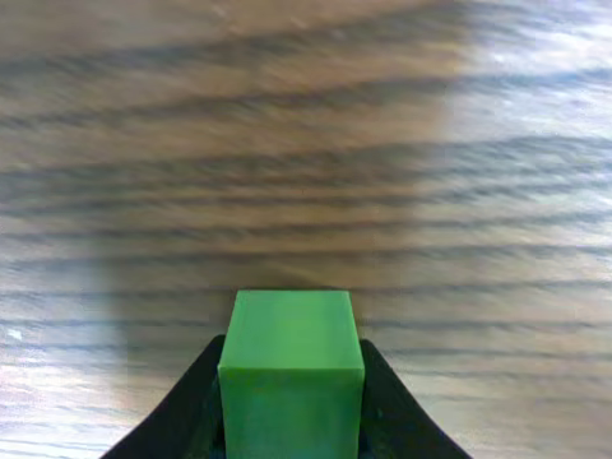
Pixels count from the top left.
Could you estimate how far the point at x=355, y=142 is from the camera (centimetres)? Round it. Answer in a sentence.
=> The camera is separated from the point at x=355, y=142 by 8cm.
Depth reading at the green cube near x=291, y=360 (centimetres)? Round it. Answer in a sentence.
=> The depth of the green cube near x=291, y=360 is 7cm.
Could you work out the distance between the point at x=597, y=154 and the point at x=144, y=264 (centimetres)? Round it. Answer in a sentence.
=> The distance of the point at x=597, y=154 from the point at x=144, y=264 is about 10cm.
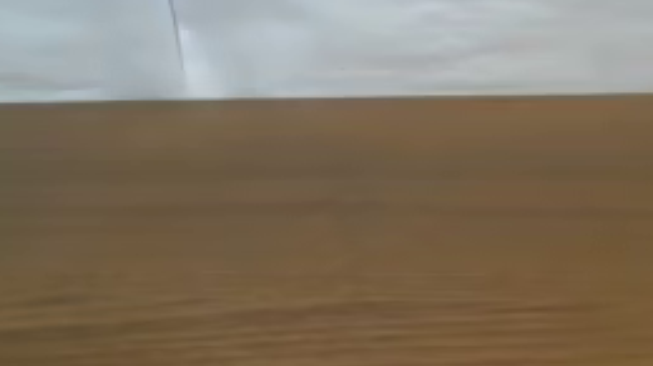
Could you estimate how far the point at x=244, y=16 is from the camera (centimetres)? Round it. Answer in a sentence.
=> The camera is separated from the point at x=244, y=16 by 63cm.
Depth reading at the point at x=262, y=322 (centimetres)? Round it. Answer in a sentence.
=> The depth of the point at x=262, y=322 is 41cm.
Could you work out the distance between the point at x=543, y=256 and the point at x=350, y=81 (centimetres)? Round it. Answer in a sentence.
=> The distance of the point at x=543, y=256 from the point at x=350, y=81 is about 26cm.
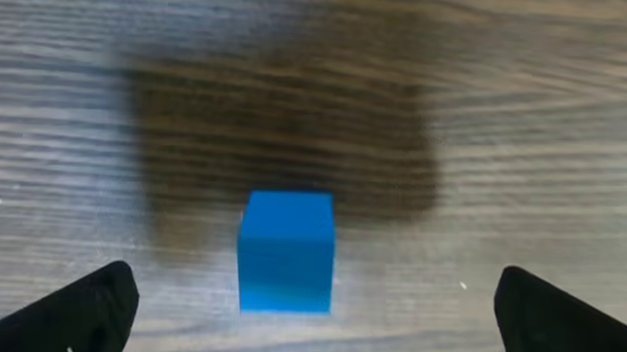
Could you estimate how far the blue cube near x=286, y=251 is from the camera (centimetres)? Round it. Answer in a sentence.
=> The camera is separated from the blue cube near x=286, y=251 by 10cm.
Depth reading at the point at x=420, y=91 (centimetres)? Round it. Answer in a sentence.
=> The depth of the point at x=420, y=91 is 11cm.
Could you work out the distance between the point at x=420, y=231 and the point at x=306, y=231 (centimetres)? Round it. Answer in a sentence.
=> The distance of the point at x=420, y=231 from the point at x=306, y=231 is about 5cm.
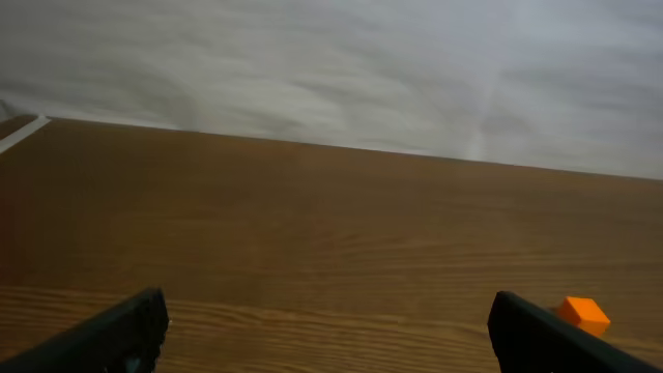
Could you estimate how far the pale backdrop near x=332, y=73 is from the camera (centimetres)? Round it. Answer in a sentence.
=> The camera is separated from the pale backdrop near x=332, y=73 by 58cm.
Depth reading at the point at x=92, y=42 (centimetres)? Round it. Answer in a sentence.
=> The depth of the point at x=92, y=42 is 57cm.
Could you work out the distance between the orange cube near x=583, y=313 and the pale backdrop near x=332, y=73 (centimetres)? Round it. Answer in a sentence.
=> The distance of the orange cube near x=583, y=313 from the pale backdrop near x=332, y=73 is about 47cm.
